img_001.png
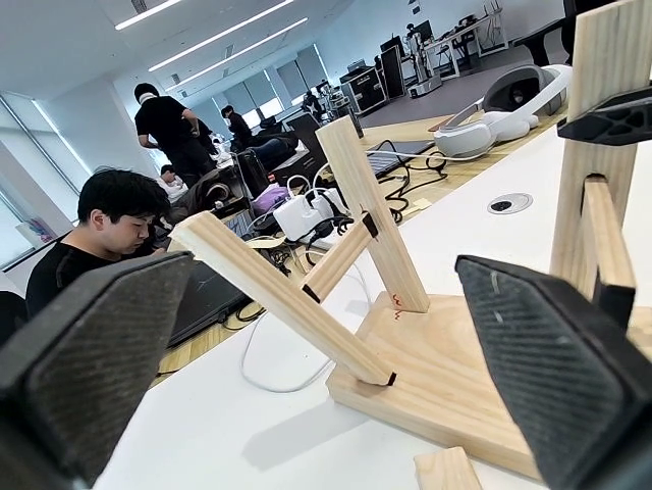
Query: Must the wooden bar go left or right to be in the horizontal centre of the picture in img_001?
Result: right
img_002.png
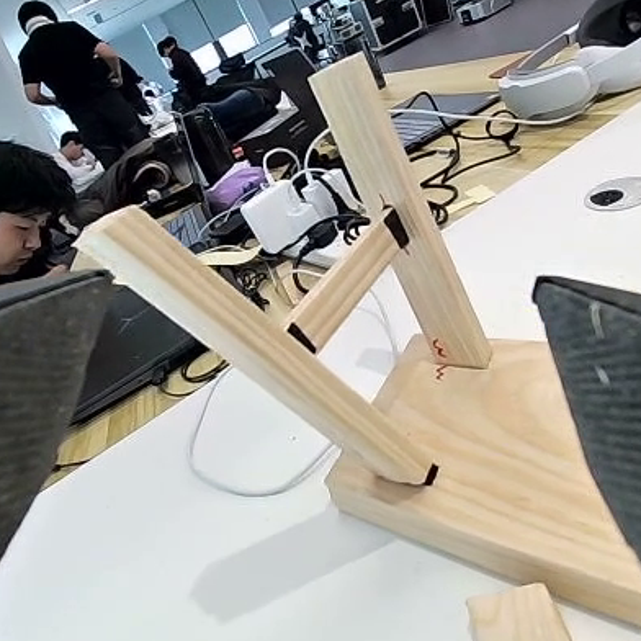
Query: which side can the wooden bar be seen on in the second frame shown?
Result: left
